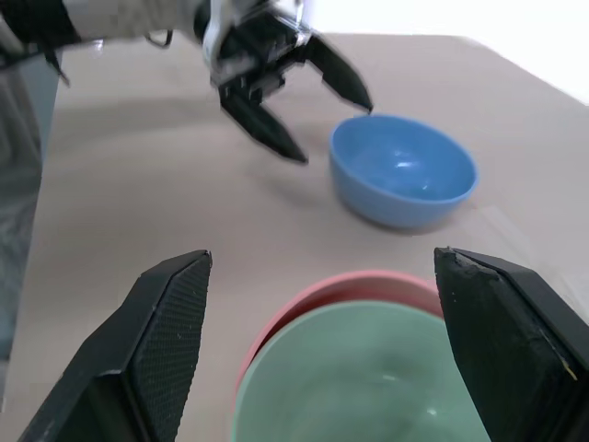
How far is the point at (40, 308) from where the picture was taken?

239 millimeters

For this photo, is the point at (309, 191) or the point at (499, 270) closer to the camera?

the point at (499, 270)

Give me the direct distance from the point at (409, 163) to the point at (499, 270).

308 millimeters

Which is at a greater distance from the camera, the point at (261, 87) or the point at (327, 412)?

the point at (261, 87)

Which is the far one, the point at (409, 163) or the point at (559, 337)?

the point at (409, 163)

